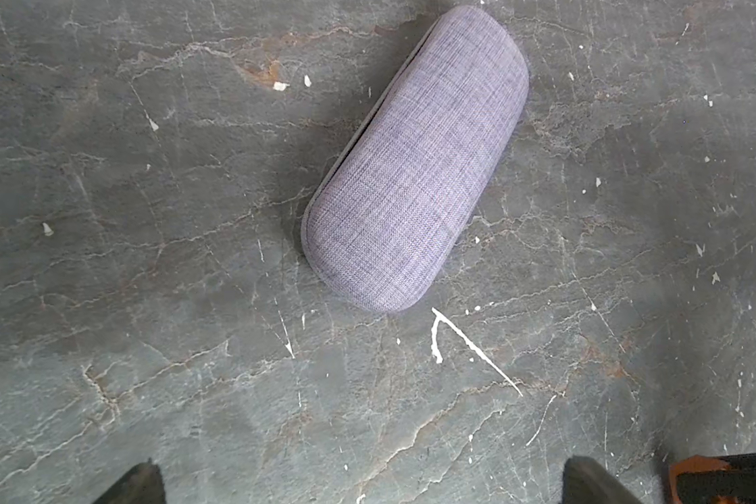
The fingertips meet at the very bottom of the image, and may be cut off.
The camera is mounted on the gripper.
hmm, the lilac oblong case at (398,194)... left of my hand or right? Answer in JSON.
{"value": "right"}

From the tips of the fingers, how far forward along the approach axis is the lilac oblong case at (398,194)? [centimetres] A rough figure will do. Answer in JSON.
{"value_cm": 11}

